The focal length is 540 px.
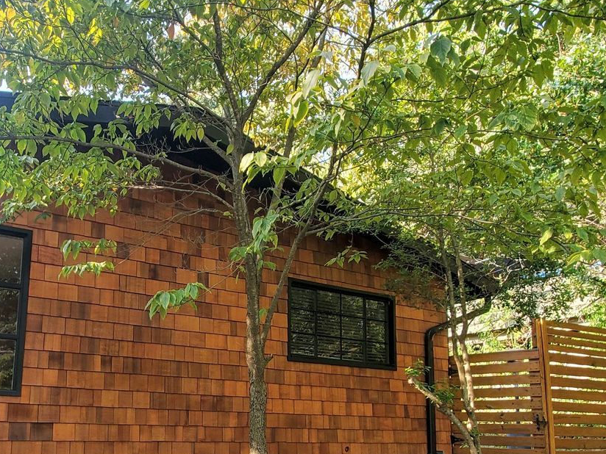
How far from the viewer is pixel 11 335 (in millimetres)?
4412

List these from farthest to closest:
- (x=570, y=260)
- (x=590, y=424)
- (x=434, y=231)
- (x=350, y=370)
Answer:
(x=590, y=424)
(x=350, y=370)
(x=434, y=231)
(x=570, y=260)

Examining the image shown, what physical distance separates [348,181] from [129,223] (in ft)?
7.16

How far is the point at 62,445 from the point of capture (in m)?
4.29

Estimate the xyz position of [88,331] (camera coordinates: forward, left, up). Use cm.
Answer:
(477, 204, -100)

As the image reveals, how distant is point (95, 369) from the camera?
15.4 feet

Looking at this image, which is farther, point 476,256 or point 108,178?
point 476,256

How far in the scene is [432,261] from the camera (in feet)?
21.6

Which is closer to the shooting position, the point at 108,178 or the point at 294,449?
the point at 108,178

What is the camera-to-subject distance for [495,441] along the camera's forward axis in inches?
317

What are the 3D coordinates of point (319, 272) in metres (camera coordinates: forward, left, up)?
(6.84, -0.16, -0.65)

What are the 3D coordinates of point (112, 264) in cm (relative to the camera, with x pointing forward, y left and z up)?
(506, 186, -40)

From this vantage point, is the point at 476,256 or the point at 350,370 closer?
the point at 476,256

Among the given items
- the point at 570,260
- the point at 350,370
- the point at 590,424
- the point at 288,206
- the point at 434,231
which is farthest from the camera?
the point at 590,424

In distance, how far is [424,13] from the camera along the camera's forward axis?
11.8ft

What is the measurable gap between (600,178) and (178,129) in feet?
9.83

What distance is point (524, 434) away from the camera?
7.72 meters

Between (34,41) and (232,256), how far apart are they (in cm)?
208

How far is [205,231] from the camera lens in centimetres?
589

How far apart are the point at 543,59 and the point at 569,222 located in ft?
3.14

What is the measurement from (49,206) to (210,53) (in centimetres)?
204

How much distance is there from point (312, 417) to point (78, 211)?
347 cm

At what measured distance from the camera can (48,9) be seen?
3.75m
